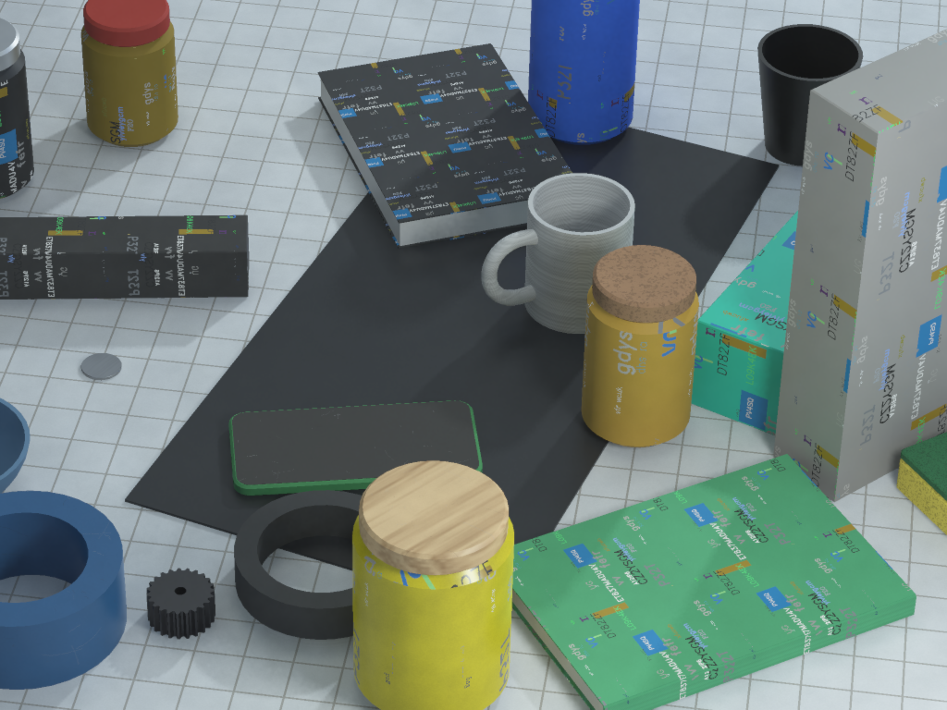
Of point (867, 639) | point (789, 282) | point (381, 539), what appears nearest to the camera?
point (381, 539)

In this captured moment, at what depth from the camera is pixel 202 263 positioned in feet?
6.640

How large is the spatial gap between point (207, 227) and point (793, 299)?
41.2 centimetres

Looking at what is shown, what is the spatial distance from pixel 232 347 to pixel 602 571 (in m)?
0.322

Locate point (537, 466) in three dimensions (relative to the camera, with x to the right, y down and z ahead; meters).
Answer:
(0.039, 0.068, 1.912)

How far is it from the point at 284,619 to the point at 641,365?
27.0cm

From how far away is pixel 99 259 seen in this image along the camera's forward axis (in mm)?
2019

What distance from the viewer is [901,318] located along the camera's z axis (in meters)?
1.836

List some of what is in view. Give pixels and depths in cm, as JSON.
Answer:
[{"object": "jar", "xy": [432, 589], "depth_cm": 167.0}]

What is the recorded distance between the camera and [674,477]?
6.263 feet

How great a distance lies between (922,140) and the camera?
175.7 centimetres

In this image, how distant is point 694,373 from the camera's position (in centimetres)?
194.9

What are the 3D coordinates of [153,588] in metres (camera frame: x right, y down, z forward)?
(-0.183, 0.133, 1.793)

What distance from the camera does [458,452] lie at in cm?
190.8

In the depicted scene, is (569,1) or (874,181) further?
(569,1)

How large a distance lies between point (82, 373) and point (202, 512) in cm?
15.8

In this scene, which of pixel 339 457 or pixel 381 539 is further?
pixel 339 457

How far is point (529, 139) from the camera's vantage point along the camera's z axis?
2.150 m
